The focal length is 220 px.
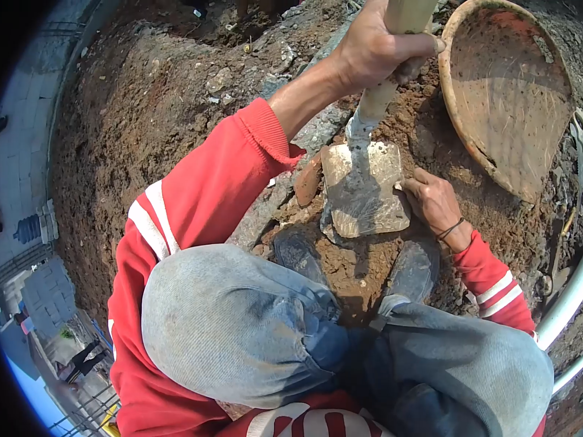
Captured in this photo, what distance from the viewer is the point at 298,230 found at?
484mm

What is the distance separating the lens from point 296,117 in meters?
0.179

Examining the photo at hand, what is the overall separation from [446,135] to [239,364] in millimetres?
524

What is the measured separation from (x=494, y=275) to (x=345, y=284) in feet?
1.169

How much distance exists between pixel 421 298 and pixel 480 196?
10.87 inches

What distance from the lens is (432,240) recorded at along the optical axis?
0.394 m

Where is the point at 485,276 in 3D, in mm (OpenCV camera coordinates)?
(303, 95, 246)

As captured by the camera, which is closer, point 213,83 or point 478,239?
point 478,239

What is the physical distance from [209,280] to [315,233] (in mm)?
387

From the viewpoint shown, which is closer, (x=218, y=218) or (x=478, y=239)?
(x=218, y=218)

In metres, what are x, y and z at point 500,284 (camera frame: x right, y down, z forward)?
(0.332, 0.109, 0.230)

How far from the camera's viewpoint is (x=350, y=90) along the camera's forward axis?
17.5 centimetres

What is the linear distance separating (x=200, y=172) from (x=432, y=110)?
46.8 centimetres

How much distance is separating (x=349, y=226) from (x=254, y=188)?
25.4cm

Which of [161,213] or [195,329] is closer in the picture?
[195,329]

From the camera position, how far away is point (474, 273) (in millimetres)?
263

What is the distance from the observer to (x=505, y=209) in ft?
1.154

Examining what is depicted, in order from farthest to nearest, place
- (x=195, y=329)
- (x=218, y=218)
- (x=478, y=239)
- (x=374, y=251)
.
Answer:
(x=374, y=251) → (x=478, y=239) → (x=218, y=218) → (x=195, y=329)

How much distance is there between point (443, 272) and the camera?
1.453 ft

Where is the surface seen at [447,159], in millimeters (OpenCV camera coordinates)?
(335, -133, 391)

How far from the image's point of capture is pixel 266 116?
166mm

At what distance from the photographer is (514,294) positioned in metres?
0.213

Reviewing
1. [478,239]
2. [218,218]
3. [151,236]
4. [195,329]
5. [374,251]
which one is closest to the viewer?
[195,329]
